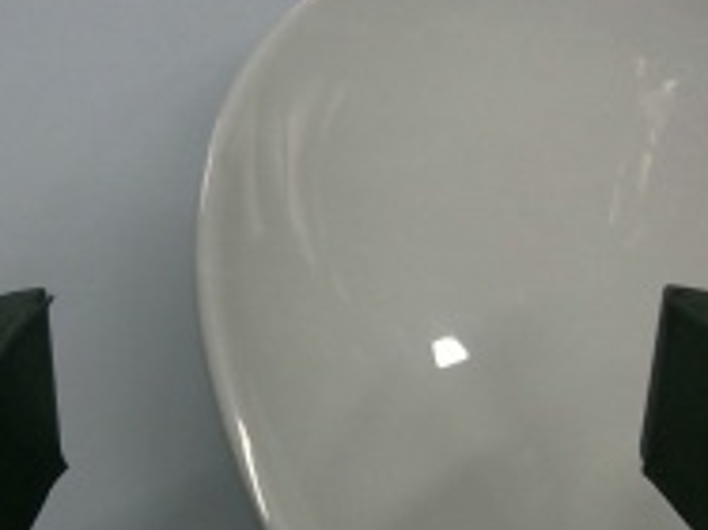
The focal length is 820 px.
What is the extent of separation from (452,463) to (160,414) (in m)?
0.049

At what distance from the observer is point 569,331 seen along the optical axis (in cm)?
16.7

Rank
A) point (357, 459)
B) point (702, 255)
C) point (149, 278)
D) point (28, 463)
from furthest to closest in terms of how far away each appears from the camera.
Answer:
point (702, 255) → point (149, 278) → point (357, 459) → point (28, 463)

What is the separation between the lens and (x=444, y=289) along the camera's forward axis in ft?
0.537

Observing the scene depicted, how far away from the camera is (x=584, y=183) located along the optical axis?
187mm

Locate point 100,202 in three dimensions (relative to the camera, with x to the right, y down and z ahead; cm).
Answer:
(-5.0, -1.2, 15.9)

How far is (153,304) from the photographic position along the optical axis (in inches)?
5.88

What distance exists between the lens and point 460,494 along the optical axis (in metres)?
0.131

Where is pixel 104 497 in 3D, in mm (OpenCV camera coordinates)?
(-40, 37, 126)

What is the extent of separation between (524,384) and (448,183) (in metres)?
0.046

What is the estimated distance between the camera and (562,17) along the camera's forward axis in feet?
0.639

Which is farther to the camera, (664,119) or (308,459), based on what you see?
(664,119)

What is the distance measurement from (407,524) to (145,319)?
59mm

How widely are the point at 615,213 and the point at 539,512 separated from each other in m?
0.079

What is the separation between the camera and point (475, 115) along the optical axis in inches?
7.14

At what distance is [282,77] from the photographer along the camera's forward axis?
15.7 centimetres

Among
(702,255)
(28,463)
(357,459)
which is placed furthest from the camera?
(702,255)

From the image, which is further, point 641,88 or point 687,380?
point 641,88

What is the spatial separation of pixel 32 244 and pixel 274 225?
0.151 feet

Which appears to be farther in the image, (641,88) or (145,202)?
(641,88)

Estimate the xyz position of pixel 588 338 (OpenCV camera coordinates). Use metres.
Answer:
(0.046, 0.015, 0.167)

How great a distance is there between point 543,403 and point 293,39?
0.274 ft

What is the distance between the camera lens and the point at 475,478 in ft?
0.439
